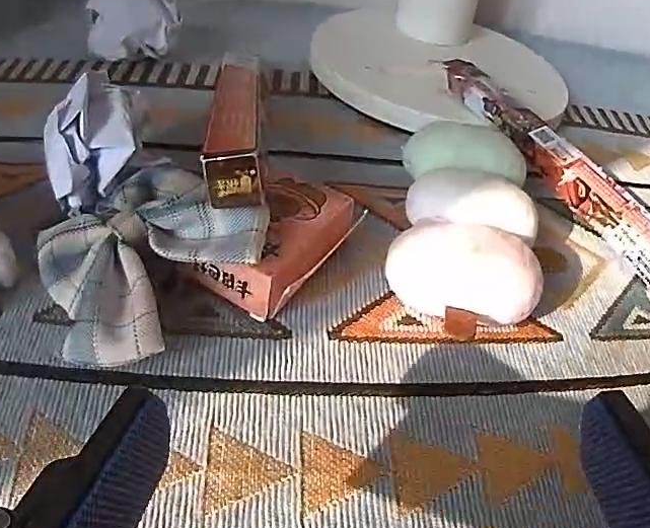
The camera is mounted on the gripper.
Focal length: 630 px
What is the depth value of the point at (33, 235)? Roughly is fine.
22 cm
Ranking the point at (425, 237) and the point at (625, 271) by distance from the camera, which comes out farther?
the point at (625, 271)
The point at (238, 10) or the point at (368, 116): which one is farther away from the camera?
the point at (238, 10)
I want to know how far the point at (331, 492) is from the camera. Roughly is fine.
17 cm
Estimate depth: the point at (272, 397). Roughly is fine.
19 cm
